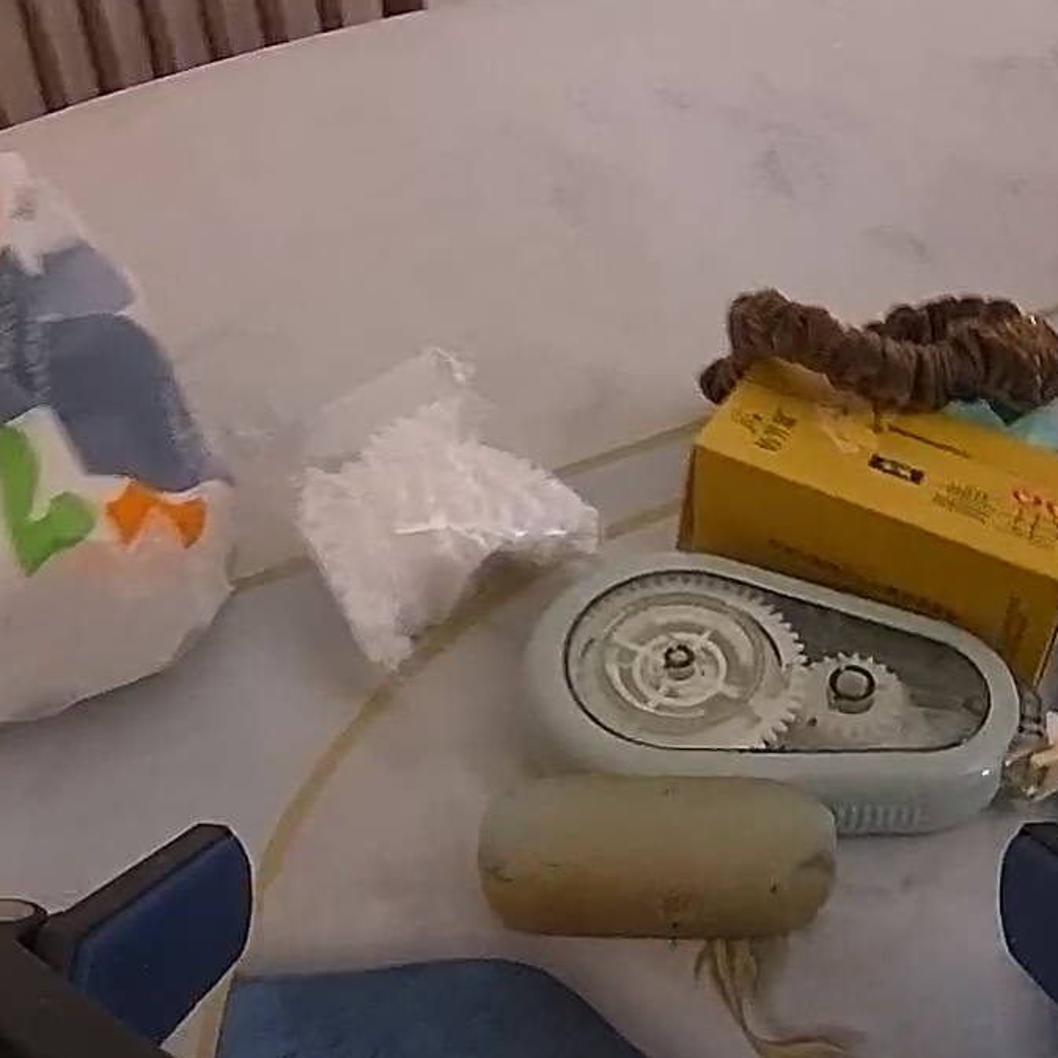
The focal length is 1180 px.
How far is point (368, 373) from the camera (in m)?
0.277
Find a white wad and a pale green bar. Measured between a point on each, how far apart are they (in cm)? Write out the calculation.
White wad: at (431, 530), depth ~ 20.6 cm
Pale green bar: at (654, 855), depth ~ 16.3 cm
Offset across the image ~ 6.1 cm
Depth offset = 20.6 - 16.3 = 4.3 cm
Distance = sqrt(offset across the image**2 + depth offset**2) = sqrt(6.1**2 + 4.3**2) = 7.5 cm
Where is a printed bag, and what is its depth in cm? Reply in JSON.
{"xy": [60, 499], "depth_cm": 17.0}
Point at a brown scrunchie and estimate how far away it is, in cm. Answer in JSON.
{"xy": [893, 348], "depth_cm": 20.3}
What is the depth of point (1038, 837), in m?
0.132
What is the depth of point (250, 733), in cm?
20.3
